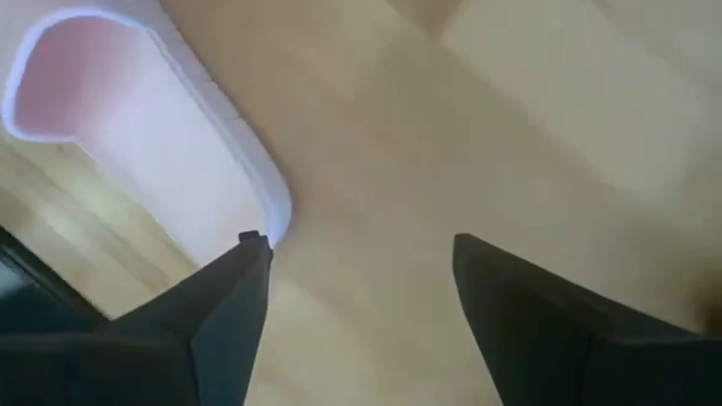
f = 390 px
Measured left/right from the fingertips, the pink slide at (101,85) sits 14.7 cm left.
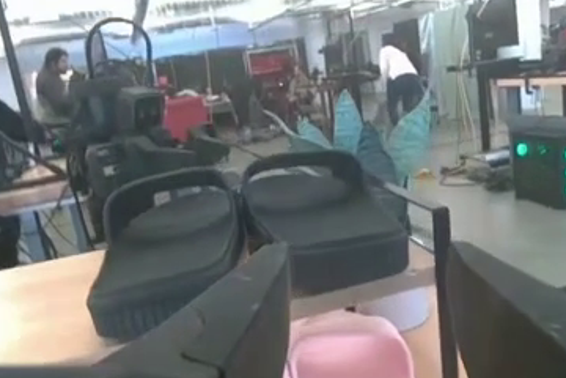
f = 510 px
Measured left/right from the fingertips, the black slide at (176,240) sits 10.1 cm left.
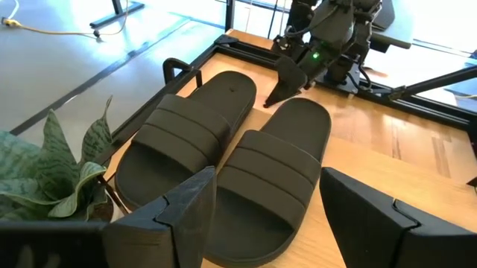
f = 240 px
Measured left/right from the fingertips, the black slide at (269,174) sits 1.6 cm right.
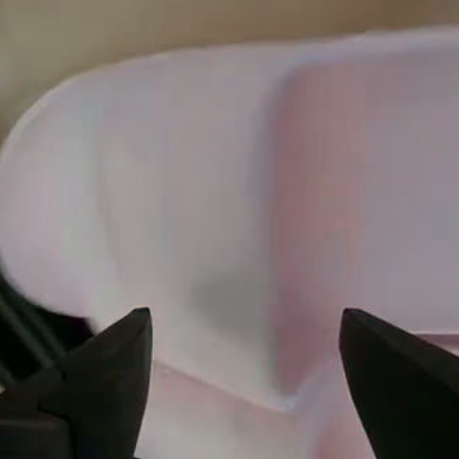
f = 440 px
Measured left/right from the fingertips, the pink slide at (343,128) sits 3.2 cm right.
